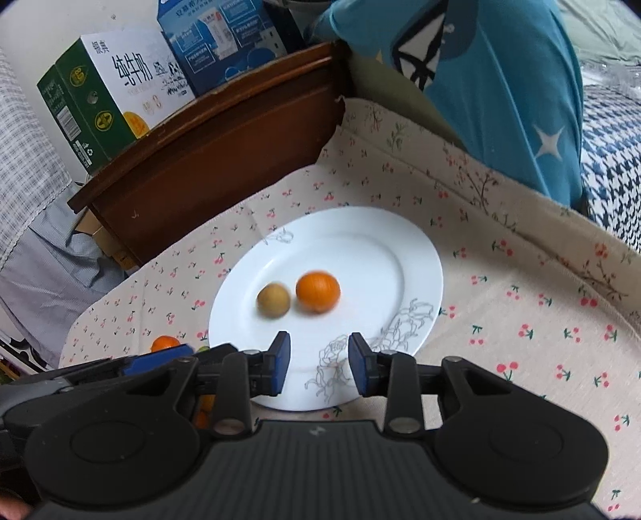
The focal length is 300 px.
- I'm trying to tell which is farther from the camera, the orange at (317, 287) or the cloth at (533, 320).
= orange
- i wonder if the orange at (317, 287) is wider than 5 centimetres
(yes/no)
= No
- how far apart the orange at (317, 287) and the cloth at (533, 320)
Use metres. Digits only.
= 0.163
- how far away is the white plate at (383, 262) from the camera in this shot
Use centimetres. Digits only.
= 25.0
